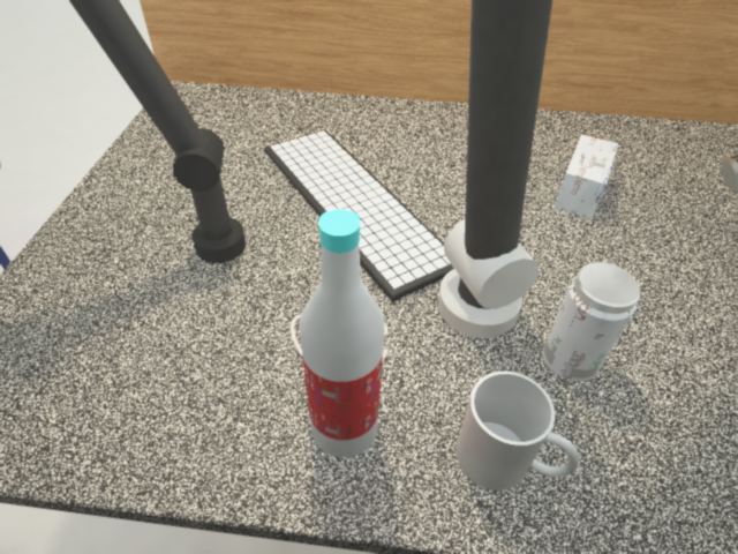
I want the one farther from the camera, the keyboard located at (383, 216) or the jar located at (590, 321). Tell me briefly.
Probably the keyboard.
How far off is the box located at (586, 177) from whoever took this picture in cm? Roughly is fine. Tell me briefly.
Close to 82 centimetres.
How far into the scene is the bottle located at (341, 344), counting from the camera in cm? Roughly is fine. Tell me briefly.
Somewhere near 43 centimetres.
What distance is the spot at pixel (590, 438) from the camera at in cm? Roughly is fine. Tell me briefly.
It's roughly 59 centimetres from the lens.
Is the camera more than 60 centimetres away from the spot at pixel (445, 227)? True or false?
true
I want to know how far the spot at pixel (479, 399) is from the camera. Give it in cm. Roughly is fine. Tell me briefly.
55 centimetres or so.
What depth would a depth sensor at the camera report for the spot at pixel (520, 401) in cm? Roughly is fine. Tell me briefly.
Its depth is about 55 centimetres.
What's farther from the viewpoint: the spot at pixel (321, 166) or the spot at pixel (208, 215)? Tell me briefly.
The spot at pixel (321, 166) sits farther back.
